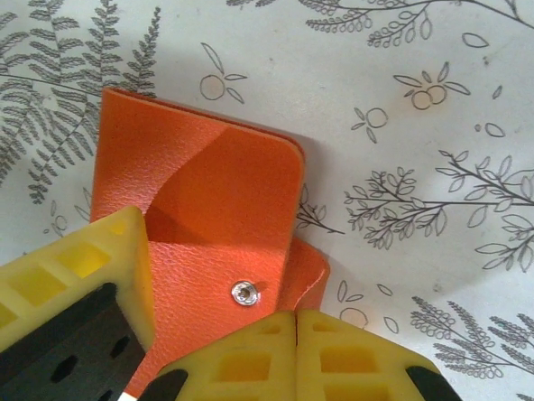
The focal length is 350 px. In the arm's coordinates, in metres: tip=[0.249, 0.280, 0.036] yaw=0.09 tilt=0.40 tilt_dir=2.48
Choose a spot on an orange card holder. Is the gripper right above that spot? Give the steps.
Orange card holder: pixel (213, 182)
Where the gripper would land: (313, 294)
Offset right in the picture ≈ -0.029 m
Offset up in the picture ≈ 0.037 m
Picture right, in the arm's axes = (cos(yaw), sin(yaw)) = (cos(0.09), sin(0.09)) = (0.996, 0.090)
Picture up, in the arm's axes = (-sin(yaw), cos(yaw)) = (-0.090, 0.996)
Move = offset right × picture right + offset up × picture up = -0.029 × (0.996, 0.090) + 0.037 × (-0.090, 0.996) = (-0.032, 0.034) m
New position = tip + move = (0.249, 0.280) + (-0.032, 0.034) = (0.217, 0.314) m
Distance to move = √((-0.032)² + 0.034²) = 0.047 m
Lined up (within 0.02 m)? 0.047 ≥ 0.02, so no
